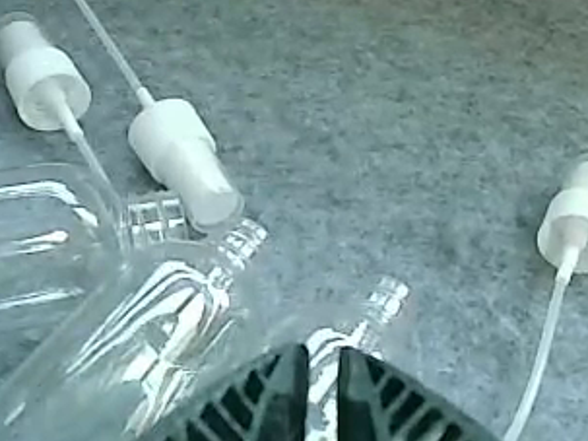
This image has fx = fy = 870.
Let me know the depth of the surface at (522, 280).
0.266 m
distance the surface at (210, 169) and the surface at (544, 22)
0.185 m
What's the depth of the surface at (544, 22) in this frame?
0.371 m
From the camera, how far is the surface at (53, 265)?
0.253 m
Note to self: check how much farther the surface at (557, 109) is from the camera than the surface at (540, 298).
0.066 m
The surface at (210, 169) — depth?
0.264 m
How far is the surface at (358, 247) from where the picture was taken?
0.269 m
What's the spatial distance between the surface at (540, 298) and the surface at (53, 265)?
0.143 m
